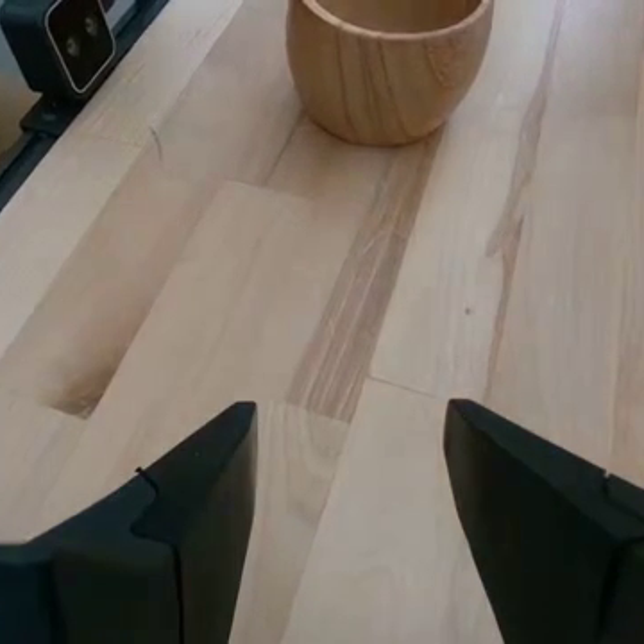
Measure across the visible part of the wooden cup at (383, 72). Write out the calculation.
True span ≈ 8.4 cm
Endpoints: (292, 72), (476, 72)
Span in the image = 476 − 292 = 184 px
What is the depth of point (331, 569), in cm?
19.1
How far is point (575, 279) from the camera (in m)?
0.250
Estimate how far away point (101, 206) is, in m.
0.272
